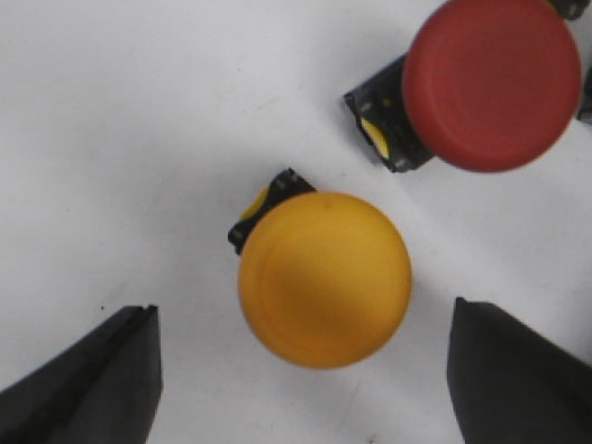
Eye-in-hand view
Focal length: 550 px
<question>Suppose the red button at (491, 75) stays put and the yellow button at (325, 279) gets nudged toward it. Seen from the camera, does the yellow button at (325, 279) slide left or right?</question>
<answer>Right.</answer>
<question>If the camera were pointing due north, would the red button at (491, 75) be east or west of the yellow button at (325, 279)?</question>
<answer>East.</answer>
